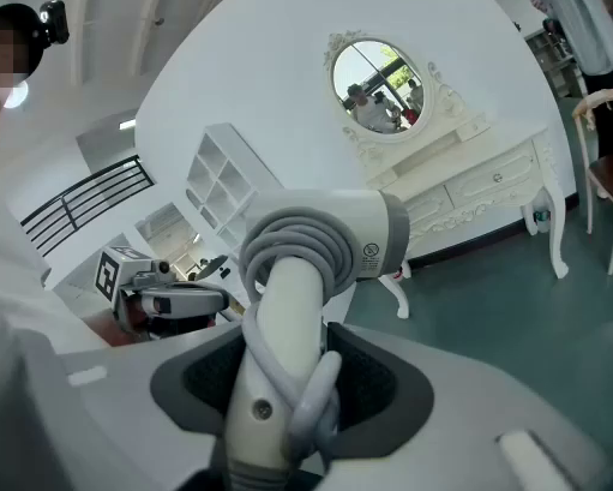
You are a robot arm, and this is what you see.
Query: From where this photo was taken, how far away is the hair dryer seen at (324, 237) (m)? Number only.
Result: 0.111
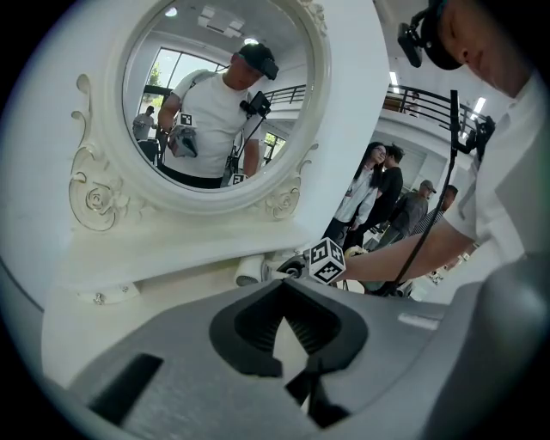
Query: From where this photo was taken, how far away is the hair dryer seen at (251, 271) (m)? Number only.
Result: 0.307
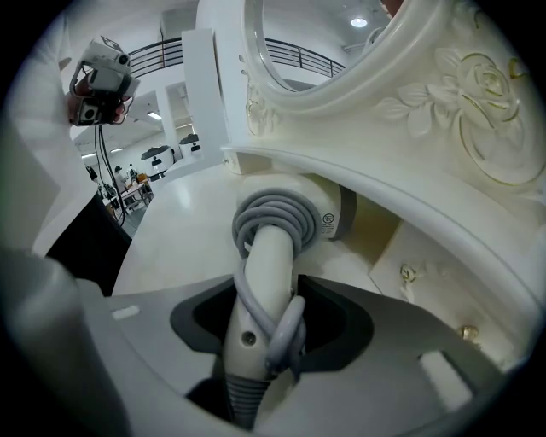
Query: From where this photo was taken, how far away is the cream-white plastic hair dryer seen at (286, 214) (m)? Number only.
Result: 0.103
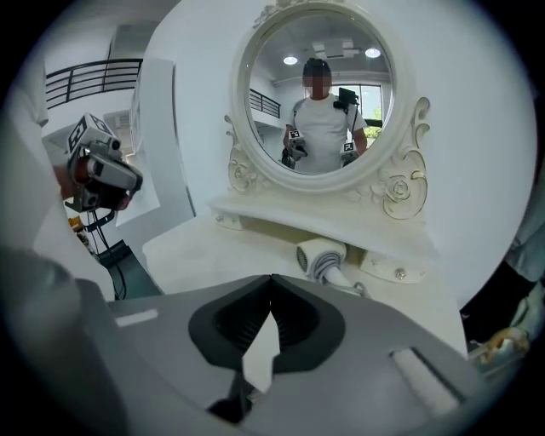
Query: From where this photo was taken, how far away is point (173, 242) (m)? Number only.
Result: 0.408
